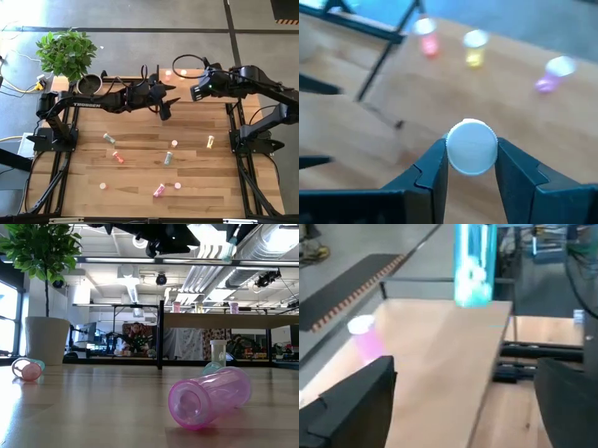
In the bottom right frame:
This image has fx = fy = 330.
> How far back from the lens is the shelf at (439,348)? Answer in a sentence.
The photo places the shelf at (439,348) at a depth of 389 millimeters.
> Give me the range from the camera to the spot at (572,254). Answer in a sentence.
From the lens, the spot at (572,254) is about 2381 millimeters away.
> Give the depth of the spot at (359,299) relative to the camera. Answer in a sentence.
The estimated depth of the spot at (359,299) from the camera is 2802 millimeters.
